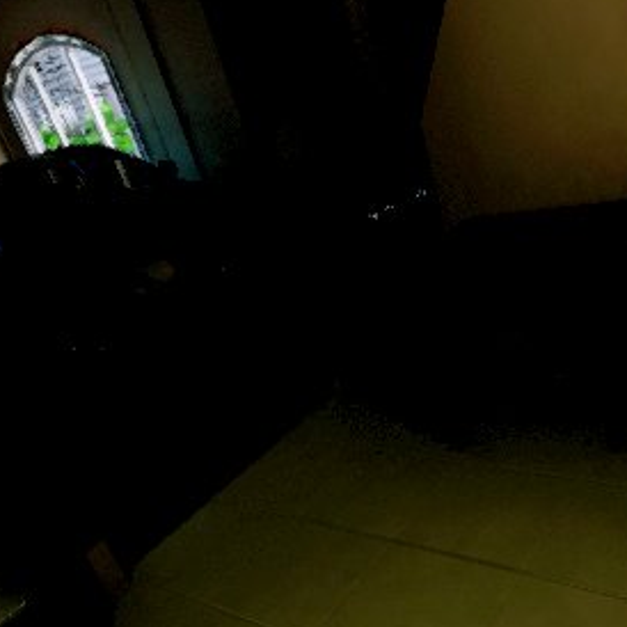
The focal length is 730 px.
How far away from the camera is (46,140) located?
1640 centimetres

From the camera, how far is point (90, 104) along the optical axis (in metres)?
7.46

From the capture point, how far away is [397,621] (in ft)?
6.96

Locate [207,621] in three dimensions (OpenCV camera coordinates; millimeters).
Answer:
(-367, 1067, 2399)

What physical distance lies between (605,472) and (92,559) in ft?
6.14

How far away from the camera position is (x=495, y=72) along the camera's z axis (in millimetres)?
2950

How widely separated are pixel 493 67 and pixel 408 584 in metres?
1.96

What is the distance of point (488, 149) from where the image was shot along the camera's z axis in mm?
3098

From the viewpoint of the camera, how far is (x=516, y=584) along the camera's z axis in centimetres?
211

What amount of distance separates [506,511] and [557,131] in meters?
1.45

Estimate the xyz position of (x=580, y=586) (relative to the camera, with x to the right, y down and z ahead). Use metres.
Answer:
(0.78, 0.80, 2.02)

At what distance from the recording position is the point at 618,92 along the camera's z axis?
8.84 ft

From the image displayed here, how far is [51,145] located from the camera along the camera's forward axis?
16322 millimetres

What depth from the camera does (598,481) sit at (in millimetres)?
2445

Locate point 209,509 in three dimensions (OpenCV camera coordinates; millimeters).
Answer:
(-450, 860, 3088)
